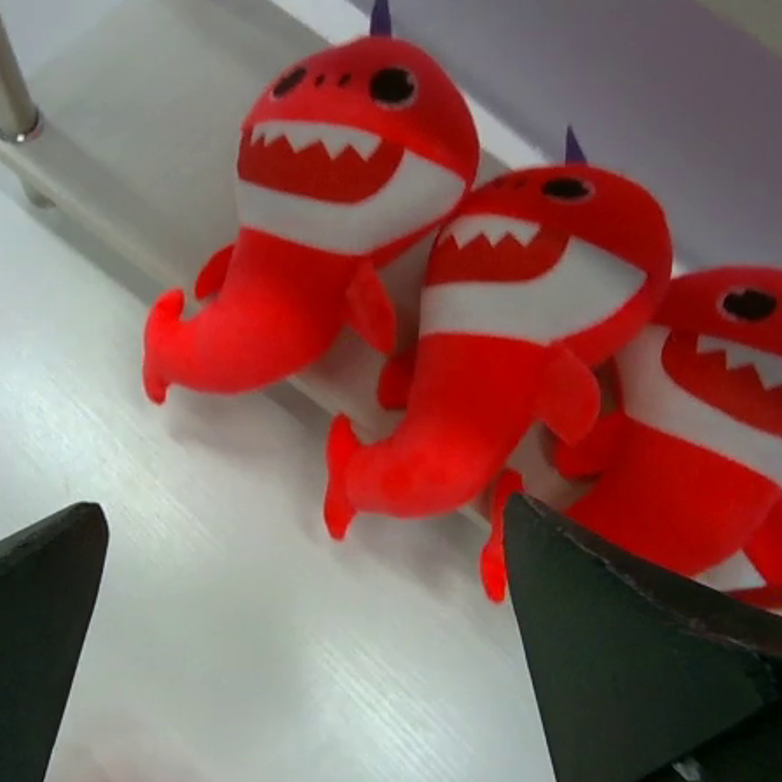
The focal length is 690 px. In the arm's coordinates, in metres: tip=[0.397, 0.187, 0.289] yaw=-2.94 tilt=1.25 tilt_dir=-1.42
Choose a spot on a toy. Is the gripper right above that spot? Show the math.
Toy: at (360, 144)
Going straight down, the gripper lands at: (260, 624)
Offset right in the picture ≈ 0.032 m
Offset up in the picture ≈ 0.180 m
Picture right, in the arm's axes = (cos(yaw), sin(yaw)) = (cos(-2.94), sin(-2.94)) = (-0.980, -0.200)
Picture up, in the arm's axes = (-sin(yaw), cos(yaw)) = (0.200, -0.980)
Move = offset right * picture right + offset up * picture up = 0.032 * (-0.980, -0.200) + 0.180 * (0.200, -0.980) = (0.005, -0.183) m
Target = tip + move = (0.397, 0.187) + (0.005, -0.183) = (0.402, 0.004) m
Distance to move = sqrt(0.005^2 + (-0.183)^2) = 0.183 m
Lined up (within 0.02 m)? 0.183 >= 0.02, so no
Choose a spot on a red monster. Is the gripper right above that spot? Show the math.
Red monster: at (751, 379)
Going straight down, the gripper lands at: (260, 624)
Offset right in the picture ≈ 0.208 m
Offset up in the picture ≈ 0.088 m
Picture right, in the arm's axes = (cos(yaw), sin(yaw)) = (cos(-2.94), sin(-2.94)) = (-0.980, -0.200)
Picture up, in the arm's axes = (-sin(yaw), cos(yaw)) = (0.200, -0.980)
Move = offset right * picture right + offset up * picture up = 0.208 * (-0.980, -0.200) + 0.088 * (0.200, -0.980) = (-0.186, -0.128) m
Target = tip + move = (0.397, 0.187) + (-0.186, -0.128) = (0.211, 0.059) m
Distance to move = sqrt((-0.186)^2 + (-0.128)^2) = 0.226 m
Lined up (within 0.02 m)? 0.226 >= 0.02, so no
